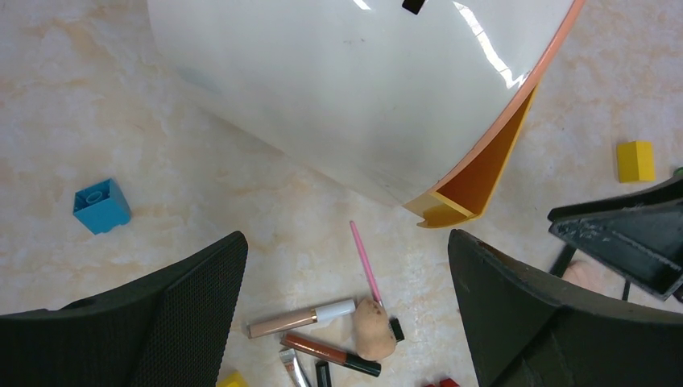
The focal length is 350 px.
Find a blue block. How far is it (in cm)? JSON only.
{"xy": [101, 205], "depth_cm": 29.0}
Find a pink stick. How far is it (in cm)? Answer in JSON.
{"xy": [354, 230], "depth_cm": 36.4}
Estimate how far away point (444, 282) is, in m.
0.38
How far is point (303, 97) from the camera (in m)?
0.17
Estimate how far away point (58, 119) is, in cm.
31.8
